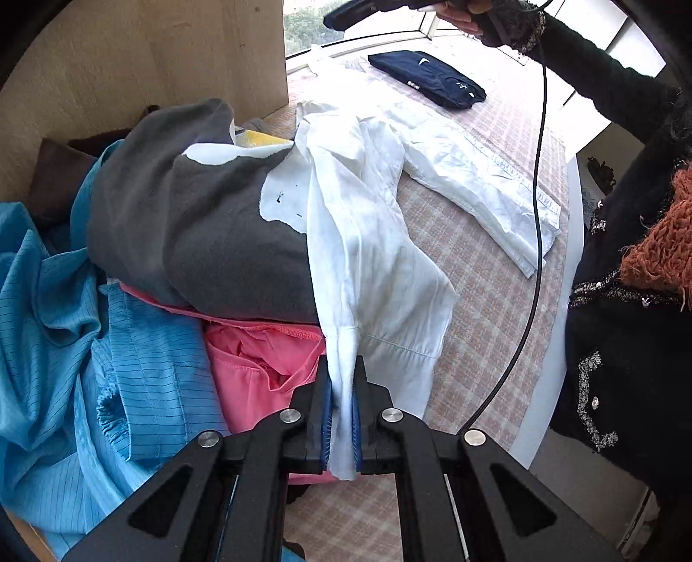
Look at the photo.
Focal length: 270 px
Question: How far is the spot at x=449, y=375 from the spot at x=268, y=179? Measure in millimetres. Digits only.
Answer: 276

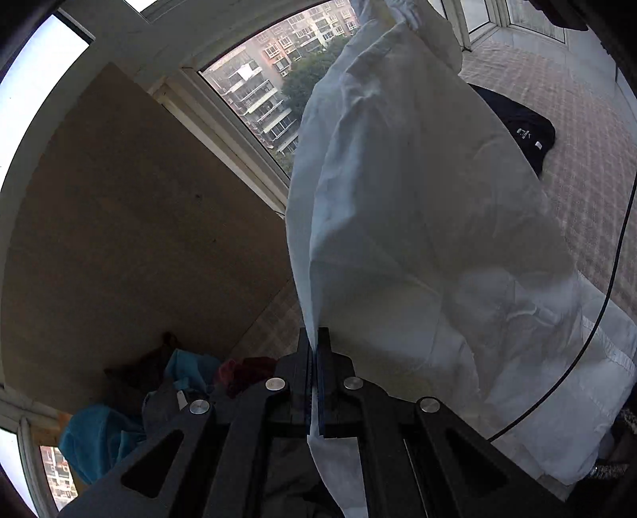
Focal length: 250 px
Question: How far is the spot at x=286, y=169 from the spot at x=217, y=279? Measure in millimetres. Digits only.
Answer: 202

